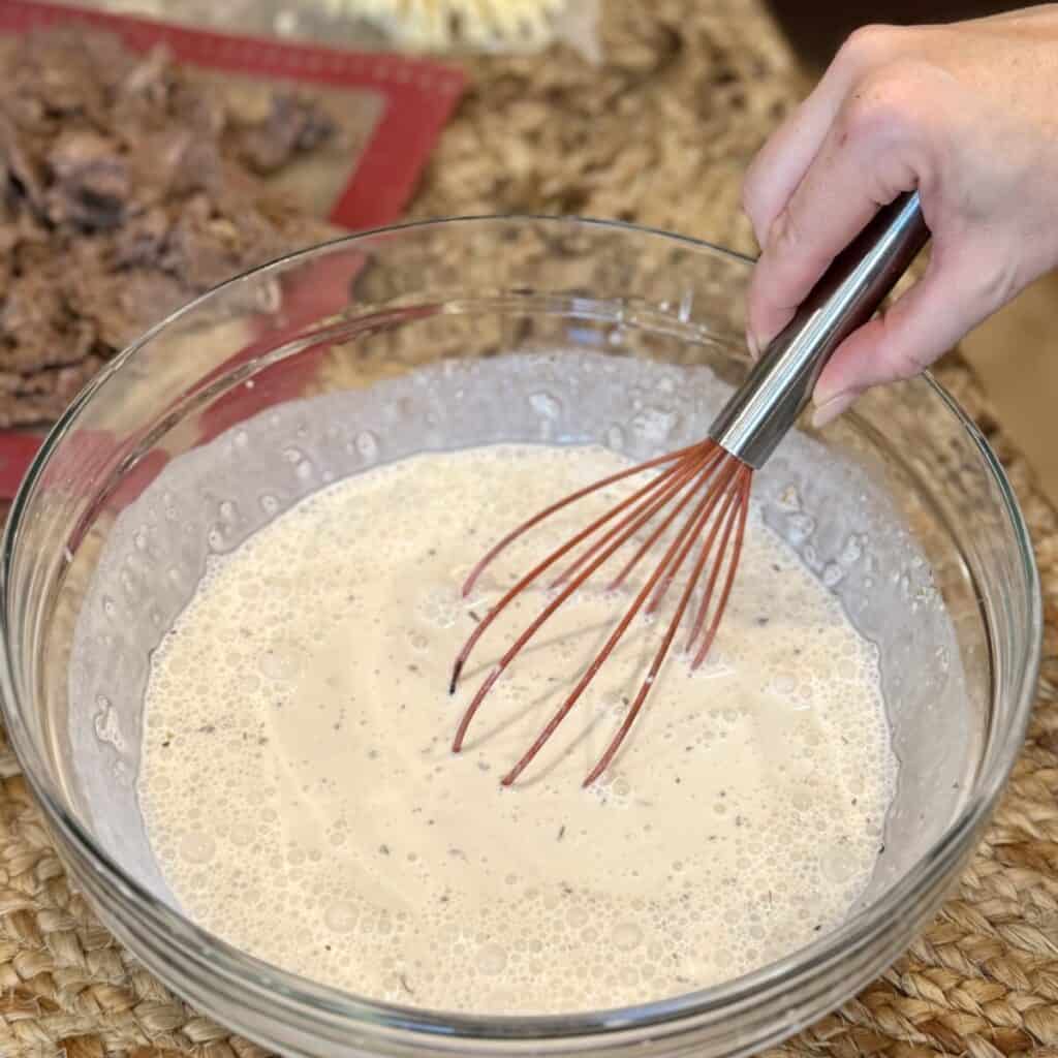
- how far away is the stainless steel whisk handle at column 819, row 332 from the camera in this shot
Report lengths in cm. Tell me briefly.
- The stainless steel whisk handle at column 819, row 332 sits about 64.3 cm away.
